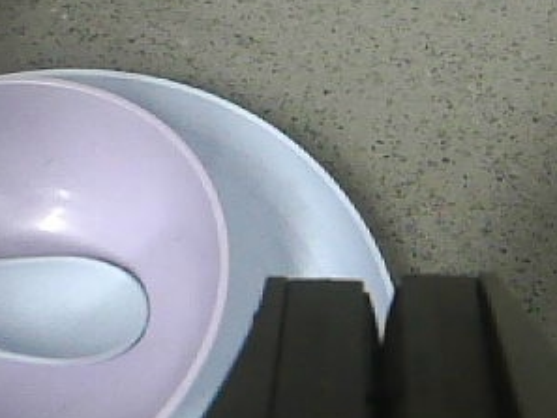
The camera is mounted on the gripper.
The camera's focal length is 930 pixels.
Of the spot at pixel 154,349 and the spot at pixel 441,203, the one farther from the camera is the spot at pixel 441,203.
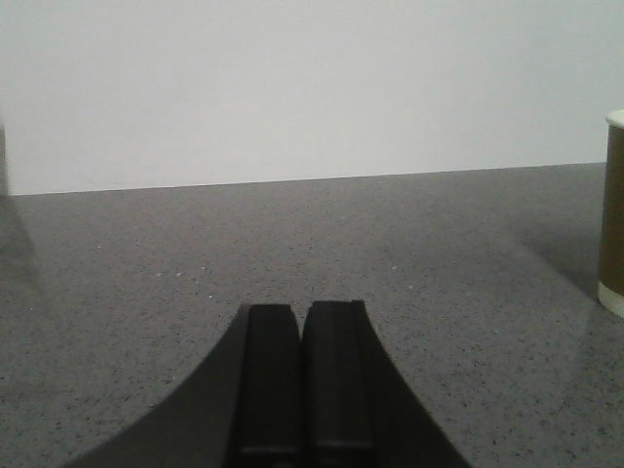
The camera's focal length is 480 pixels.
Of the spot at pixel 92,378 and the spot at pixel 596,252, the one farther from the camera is the spot at pixel 596,252.
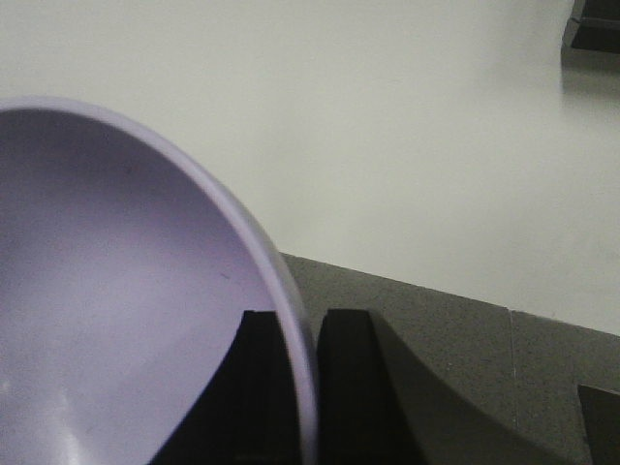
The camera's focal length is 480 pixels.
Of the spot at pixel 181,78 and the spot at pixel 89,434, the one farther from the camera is the spot at pixel 181,78.
